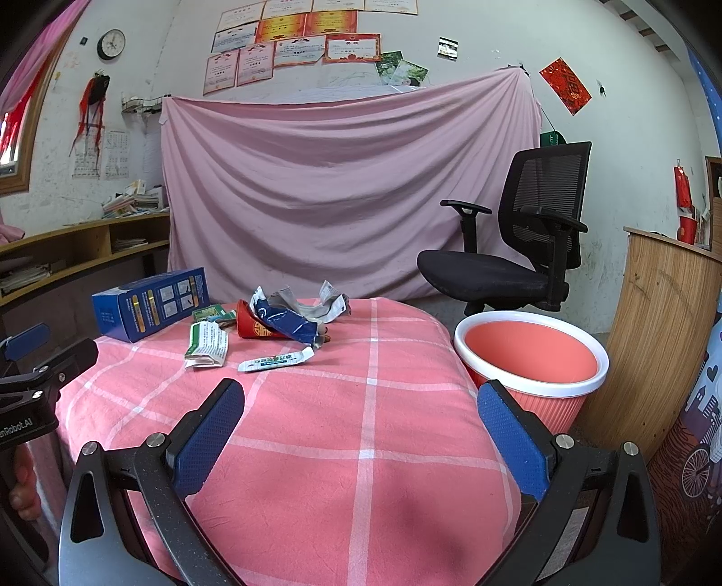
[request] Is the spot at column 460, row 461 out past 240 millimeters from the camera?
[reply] no
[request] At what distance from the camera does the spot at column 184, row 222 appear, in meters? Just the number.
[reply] 1.085
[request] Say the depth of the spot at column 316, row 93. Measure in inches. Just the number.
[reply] 40.6
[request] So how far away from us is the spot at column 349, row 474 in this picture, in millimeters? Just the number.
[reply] 146
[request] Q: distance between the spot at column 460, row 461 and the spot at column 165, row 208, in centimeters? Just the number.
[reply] 137.1
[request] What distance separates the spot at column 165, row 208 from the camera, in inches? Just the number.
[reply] 39.2
